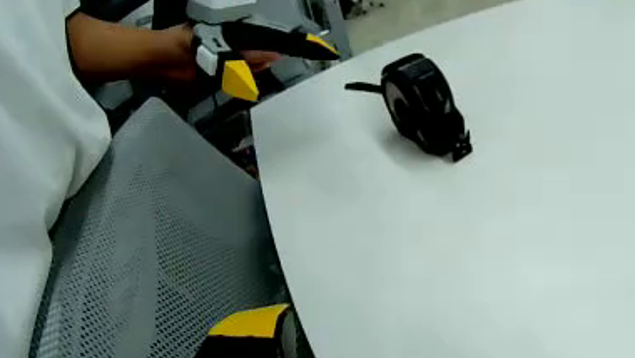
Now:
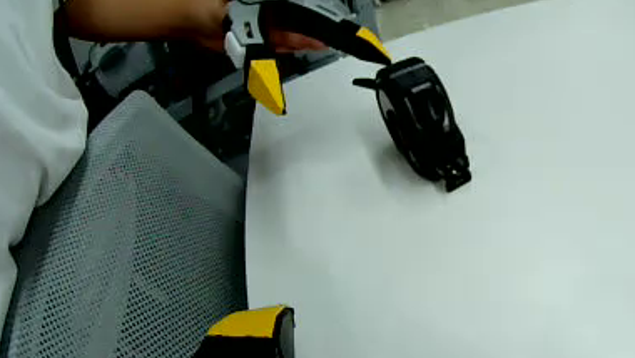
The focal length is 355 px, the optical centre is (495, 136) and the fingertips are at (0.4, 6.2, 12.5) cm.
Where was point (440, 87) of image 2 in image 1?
[441, 75]
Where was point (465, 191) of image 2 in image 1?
[467, 163]
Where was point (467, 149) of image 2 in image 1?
[466, 127]
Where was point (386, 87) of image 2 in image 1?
[395, 79]
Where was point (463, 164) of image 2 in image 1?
[465, 138]
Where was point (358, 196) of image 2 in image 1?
[368, 179]
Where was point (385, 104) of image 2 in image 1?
[392, 94]
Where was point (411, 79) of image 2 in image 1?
[417, 69]
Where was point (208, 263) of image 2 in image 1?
[237, 254]
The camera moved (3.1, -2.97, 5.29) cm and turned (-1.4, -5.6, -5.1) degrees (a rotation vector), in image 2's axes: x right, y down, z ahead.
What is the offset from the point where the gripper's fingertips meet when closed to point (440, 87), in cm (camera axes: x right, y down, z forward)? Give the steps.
Same point in image 1: (441, 75)
Lens distortion: small
Without the rotation = (441, 75) rotated by (1.4, 5.6, 5.1) degrees = (482, 64)
Shift in x = 482 - 440 = 42 px
Pixels from centre = 482 - 495 = -13 px
Depth = (focal length * move right - pixels from centre * move ahead) / shift = (355 * 3.1 - (-13) * 5.29) / 42 = (1100.5 - (-68.77)) / 42 = 1169.27 / 42 = 27.8 cm
Right of the camera = (x - centre x) * depth / focal length = (440 - 495) * 27.8 / 355 = -4.3 cm
Down from the camera = (y - centre y) * depth / focal length = (87 - 136) * 27.8 / 355 = -3.8 cm
Offset = (right, down, depth) - fingertips = (-4.3, -3.8, 27.8) - (0.4, 6.2, 12.5) = (-4.7, -10.0, 15.3) cm
Between the fingers? no
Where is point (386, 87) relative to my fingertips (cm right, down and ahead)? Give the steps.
Same point in image 1: (395, 79)
Lens distortion: small
Without the rotation = (395, 79) rotated by (1.4, 5.6, 5.1) degrees = (437, 64)
Shift in x = 437 - 386 = 51 px
Pixels from centre = 437 - 495 = -58 px
Depth = (focal length * move right - pixels from centre * move ahead) / shift = (355 * 3.1 - (-58) * 5.29) / 51 = (1100.5 - (-306.82)) / 51 = 1407.32 / 51 = 27.6 cm
Right of the camera ≈ -8.8 cm
Down from the camera ≈ -3.9 cm
Offset = (right, down, depth) - fingertips = (-8.8, -3.9, 27.6) - (0.4, 6.2, 12.5) = (-9.2, -10.1, 15.1) cm
Between the fingers? no
